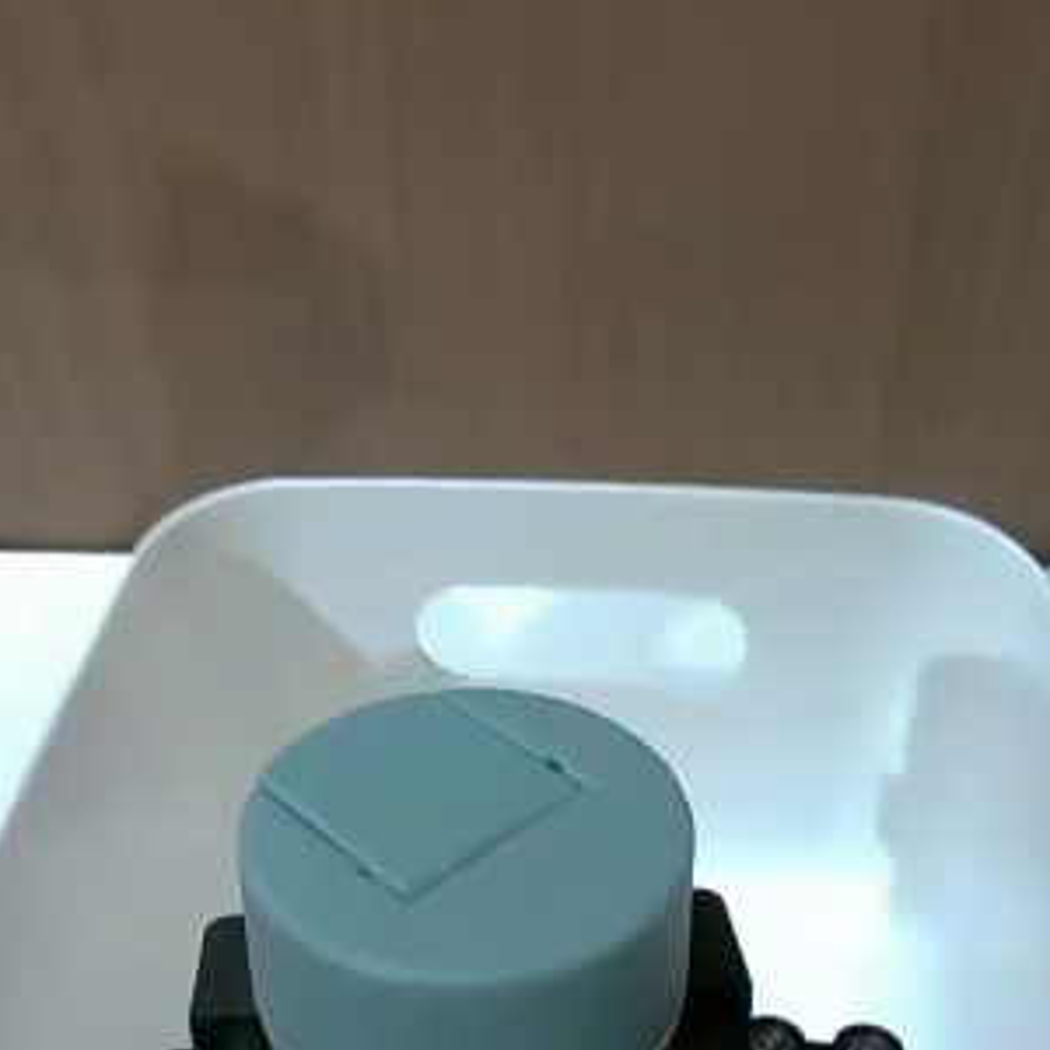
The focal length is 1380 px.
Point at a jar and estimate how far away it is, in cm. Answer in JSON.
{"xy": [460, 855], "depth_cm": 13.3}
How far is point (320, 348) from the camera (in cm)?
43.8
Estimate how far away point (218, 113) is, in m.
0.390
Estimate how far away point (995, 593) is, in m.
0.298
